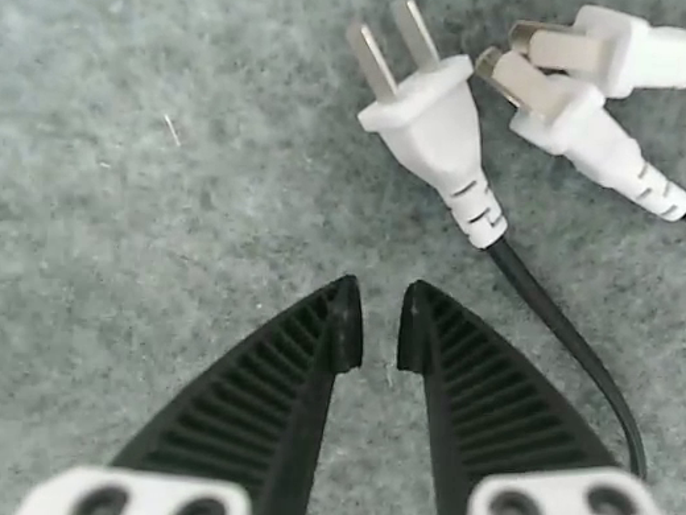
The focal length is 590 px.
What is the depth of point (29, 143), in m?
0.131
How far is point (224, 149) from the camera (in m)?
0.132
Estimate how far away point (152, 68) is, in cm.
12.8
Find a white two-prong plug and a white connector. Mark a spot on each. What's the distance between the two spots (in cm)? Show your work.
White two-prong plug: at (561, 116), depth ≈ 11.3 cm
White connector: at (422, 116), depth ≈ 11.4 cm
Difference in the image plane ≈ 2.6 cm
Depth difference = 11.4 − 11.3 = 0.1 cm
Straight-line distance = √(difference in the image plane² + depth difference²) = √(2.6² + 0.1²) = 2.6 cm
